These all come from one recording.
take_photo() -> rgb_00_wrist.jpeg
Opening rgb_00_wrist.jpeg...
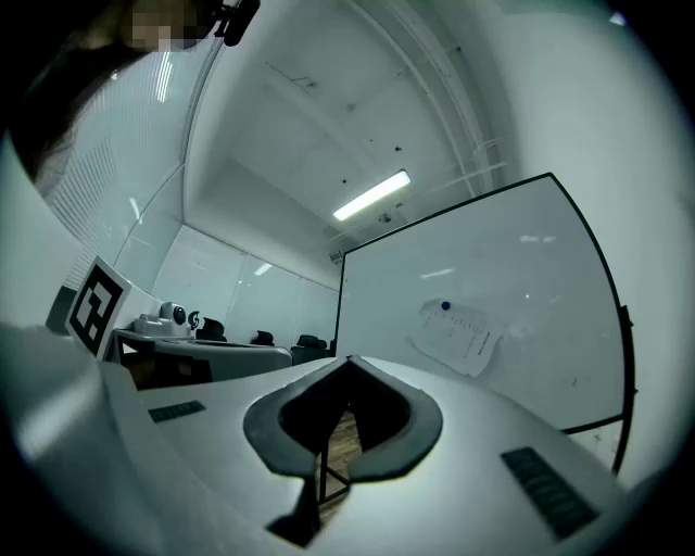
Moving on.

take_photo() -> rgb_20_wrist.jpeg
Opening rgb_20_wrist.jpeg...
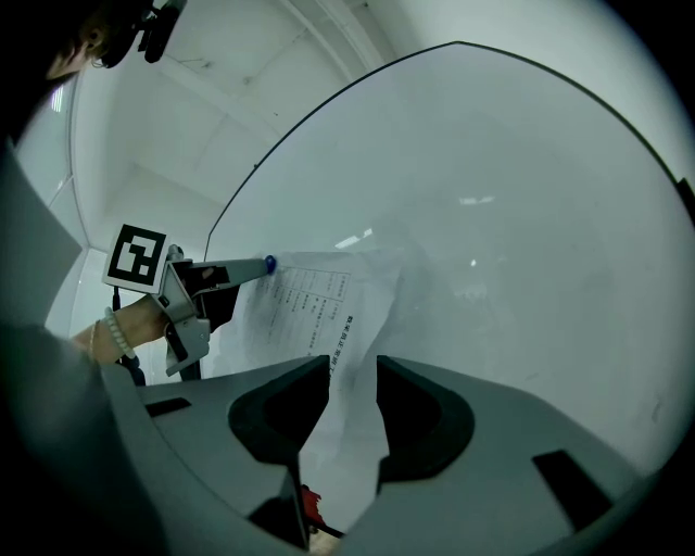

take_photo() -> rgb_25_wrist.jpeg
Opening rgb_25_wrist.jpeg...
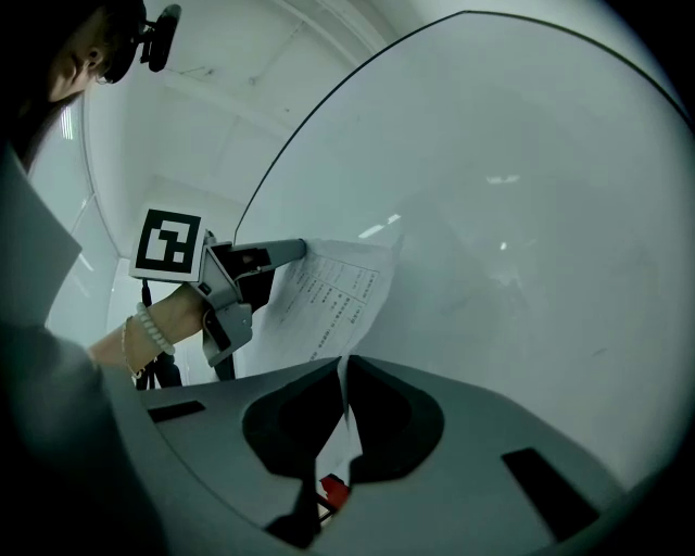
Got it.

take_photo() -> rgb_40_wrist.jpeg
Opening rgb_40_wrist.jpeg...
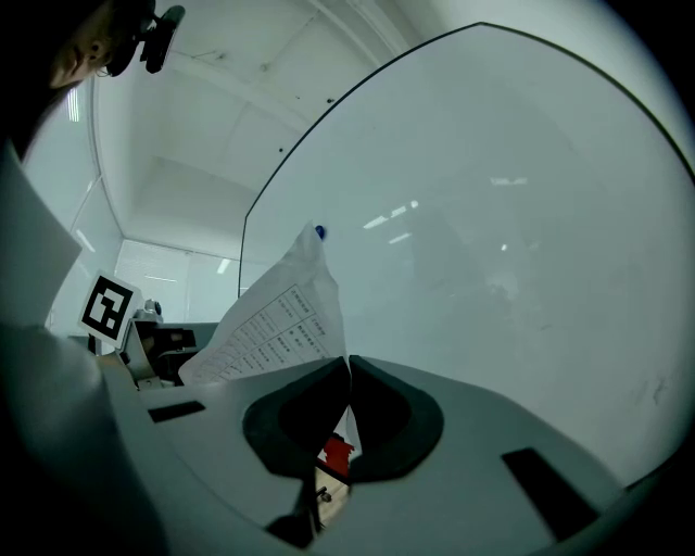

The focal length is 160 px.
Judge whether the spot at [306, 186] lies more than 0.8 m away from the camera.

no

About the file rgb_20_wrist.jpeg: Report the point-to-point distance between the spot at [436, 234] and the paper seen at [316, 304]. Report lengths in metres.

Best guess: 0.12 m.

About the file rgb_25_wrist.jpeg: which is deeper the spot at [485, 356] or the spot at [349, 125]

The spot at [349, 125] is the more distant one.

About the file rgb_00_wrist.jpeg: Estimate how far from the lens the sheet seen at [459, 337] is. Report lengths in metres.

It's 0.48 m away.

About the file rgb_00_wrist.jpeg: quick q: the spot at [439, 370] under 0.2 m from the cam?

no

